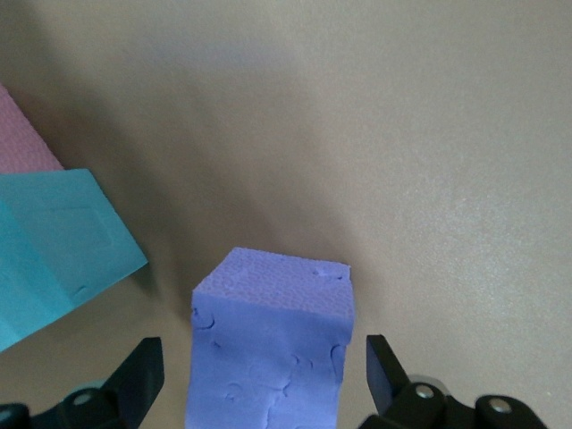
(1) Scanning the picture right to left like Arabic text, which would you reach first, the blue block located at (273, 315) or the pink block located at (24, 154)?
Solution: the blue block
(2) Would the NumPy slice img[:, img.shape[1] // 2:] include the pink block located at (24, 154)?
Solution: no
